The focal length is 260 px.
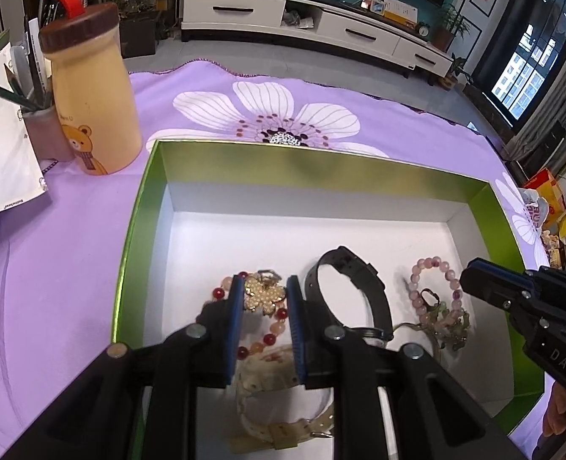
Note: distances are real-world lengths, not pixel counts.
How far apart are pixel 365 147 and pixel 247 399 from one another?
26.8cm

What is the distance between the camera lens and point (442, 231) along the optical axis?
0.236m

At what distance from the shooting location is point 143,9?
0.975 meters

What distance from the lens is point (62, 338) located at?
11.6cm

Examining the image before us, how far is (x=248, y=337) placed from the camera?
0.152 metres

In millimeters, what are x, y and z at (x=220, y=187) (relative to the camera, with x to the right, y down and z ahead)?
(-40, -28, 162)

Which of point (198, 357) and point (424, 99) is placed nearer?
point (198, 357)

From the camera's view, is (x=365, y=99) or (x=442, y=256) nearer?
(x=442, y=256)

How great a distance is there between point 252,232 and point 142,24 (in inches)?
58.92

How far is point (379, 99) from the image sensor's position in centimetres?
35.5

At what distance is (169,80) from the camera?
0.850ft

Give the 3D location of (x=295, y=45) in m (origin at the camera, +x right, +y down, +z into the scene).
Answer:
(0.103, -1.197, 1.379)

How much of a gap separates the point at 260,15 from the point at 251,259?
1.604 metres

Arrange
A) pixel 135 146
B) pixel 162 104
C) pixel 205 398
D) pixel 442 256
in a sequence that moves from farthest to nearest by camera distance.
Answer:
1. pixel 162 104
2. pixel 442 256
3. pixel 135 146
4. pixel 205 398

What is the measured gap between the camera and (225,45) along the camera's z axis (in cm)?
126.5

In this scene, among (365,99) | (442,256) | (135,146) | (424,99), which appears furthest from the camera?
(424,99)

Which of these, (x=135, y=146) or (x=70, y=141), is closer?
(x=70, y=141)

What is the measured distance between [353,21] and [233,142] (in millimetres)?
1733

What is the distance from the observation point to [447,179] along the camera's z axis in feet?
0.580

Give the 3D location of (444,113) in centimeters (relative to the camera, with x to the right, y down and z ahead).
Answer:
(122.4, -83.6, 152.4)

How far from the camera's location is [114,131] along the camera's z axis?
6.37 inches

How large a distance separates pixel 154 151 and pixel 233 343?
0.100 metres

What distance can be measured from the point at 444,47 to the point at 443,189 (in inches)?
92.71
